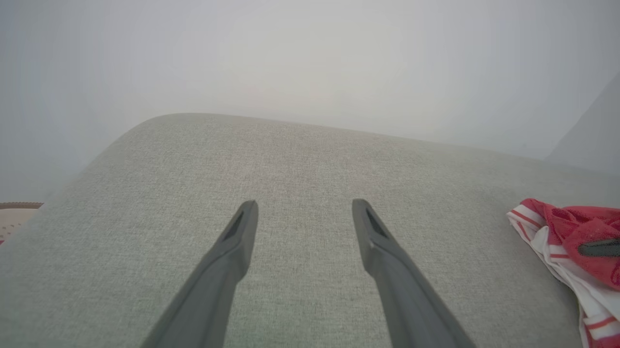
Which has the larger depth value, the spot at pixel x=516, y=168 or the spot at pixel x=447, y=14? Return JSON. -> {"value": "spot at pixel x=447, y=14"}
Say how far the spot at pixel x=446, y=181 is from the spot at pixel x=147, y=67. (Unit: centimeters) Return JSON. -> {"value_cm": 62.3}
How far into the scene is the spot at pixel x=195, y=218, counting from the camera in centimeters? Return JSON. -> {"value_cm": 22.4}
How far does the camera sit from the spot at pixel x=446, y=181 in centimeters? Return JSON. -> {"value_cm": 29.2}
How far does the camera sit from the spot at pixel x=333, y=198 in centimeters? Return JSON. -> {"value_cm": 25.8}
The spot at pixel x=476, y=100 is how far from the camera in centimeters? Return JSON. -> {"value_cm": 57.4}
